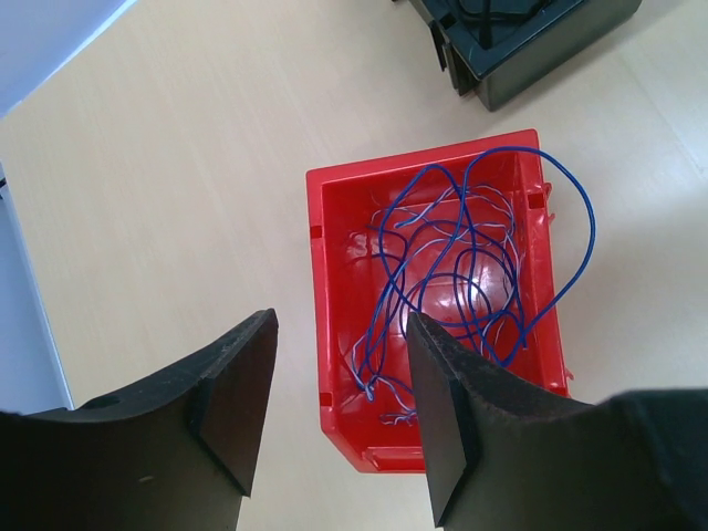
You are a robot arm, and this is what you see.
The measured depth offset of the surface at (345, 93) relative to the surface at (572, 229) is 5.4 cm.
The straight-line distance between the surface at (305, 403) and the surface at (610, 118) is 27.3 cm.
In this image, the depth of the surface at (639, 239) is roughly 25.2 cm.
